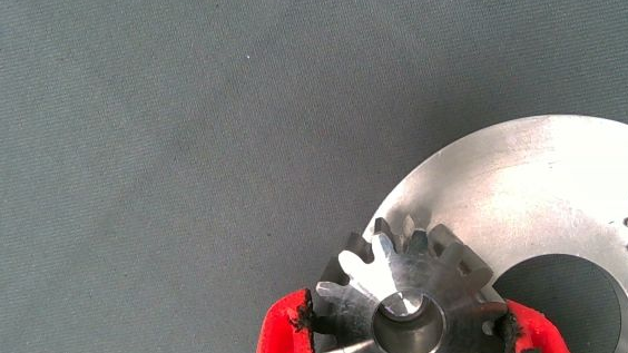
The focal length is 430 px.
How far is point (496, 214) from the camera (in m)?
0.13
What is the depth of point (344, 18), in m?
0.14
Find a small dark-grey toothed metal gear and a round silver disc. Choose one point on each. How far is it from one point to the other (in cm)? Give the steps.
Small dark-grey toothed metal gear: pixel (412, 311), depth ≈ 9.3 cm
Round silver disc: pixel (536, 186), depth ≈ 13.1 cm
Gap across the image ≈ 5.0 cm
Depth gap = 13.1 - 9.3 = 3.8 cm
Straight-line distance = sqrt(gap across the image^2 + depth gap^2) = sqrt(5.0^2 + 3.8^2) = 6.3 cm
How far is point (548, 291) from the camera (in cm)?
14.0
